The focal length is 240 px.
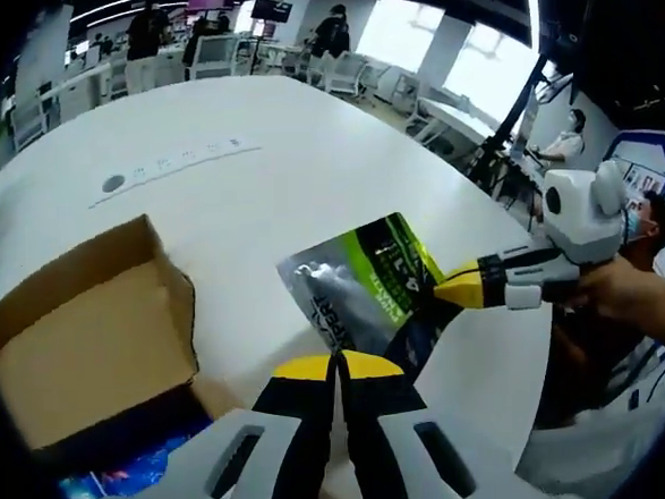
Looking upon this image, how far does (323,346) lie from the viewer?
18.5 cm

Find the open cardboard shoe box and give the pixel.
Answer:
[83, 341]

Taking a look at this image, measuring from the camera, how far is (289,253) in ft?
0.780

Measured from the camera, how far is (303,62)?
2.800 meters

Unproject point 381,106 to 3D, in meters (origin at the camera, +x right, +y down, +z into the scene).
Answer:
(0.912, -2.727, 3.910)

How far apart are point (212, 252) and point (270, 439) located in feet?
0.657

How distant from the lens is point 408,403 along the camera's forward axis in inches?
2.40

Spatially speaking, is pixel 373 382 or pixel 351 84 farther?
pixel 351 84

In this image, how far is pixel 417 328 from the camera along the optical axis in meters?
0.185

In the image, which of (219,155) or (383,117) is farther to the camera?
(383,117)

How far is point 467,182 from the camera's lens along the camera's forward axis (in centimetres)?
51.8

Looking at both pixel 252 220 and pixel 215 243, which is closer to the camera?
pixel 215 243

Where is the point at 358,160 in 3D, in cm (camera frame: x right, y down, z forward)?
(4.6, -16.0, 40.9)

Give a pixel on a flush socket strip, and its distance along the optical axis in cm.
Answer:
(172, 158), 28.7 cm

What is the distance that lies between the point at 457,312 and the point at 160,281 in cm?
24.7

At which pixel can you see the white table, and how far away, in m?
[264,192], 0.288 m

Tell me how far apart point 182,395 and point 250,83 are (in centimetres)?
85.9

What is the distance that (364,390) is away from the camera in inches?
2.74

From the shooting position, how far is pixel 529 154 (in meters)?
1.074

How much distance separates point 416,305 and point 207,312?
17.6 centimetres

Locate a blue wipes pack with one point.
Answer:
[138,483]
